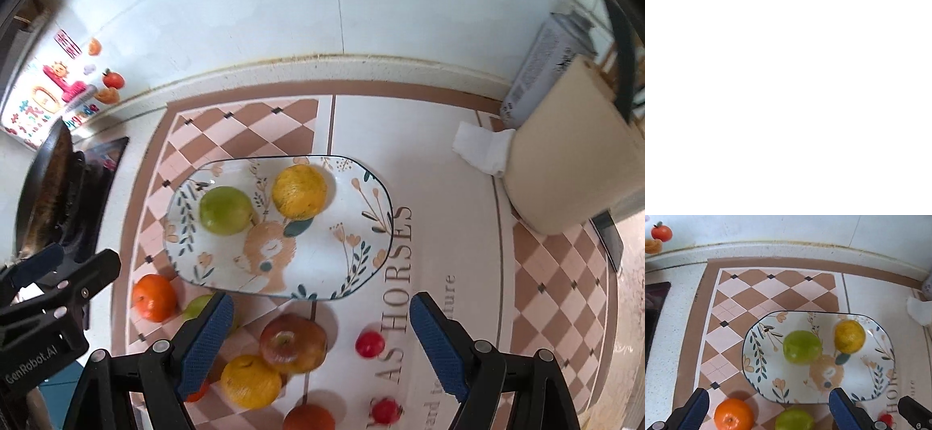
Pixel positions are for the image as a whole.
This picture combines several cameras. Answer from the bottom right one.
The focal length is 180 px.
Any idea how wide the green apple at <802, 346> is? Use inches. Roughly 2.4 inches
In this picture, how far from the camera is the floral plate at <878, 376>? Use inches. Roughly 10.6 inches
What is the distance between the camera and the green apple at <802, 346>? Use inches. Roughly 9.8 inches
